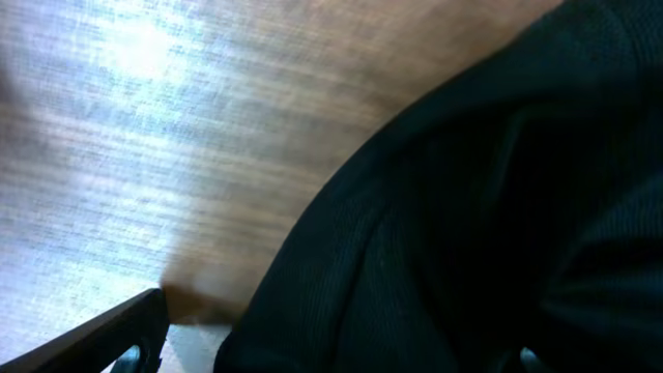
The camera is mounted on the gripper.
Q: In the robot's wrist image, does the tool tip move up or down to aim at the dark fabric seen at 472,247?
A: Up.
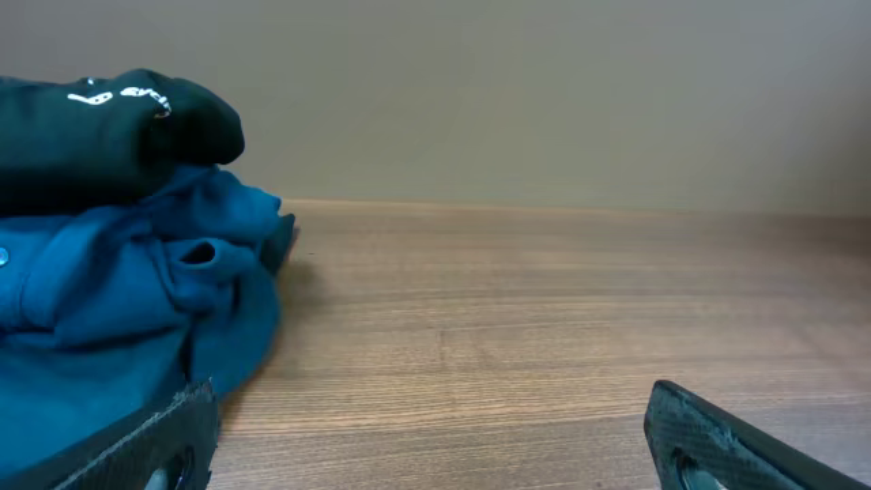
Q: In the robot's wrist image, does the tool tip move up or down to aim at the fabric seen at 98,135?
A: Up.
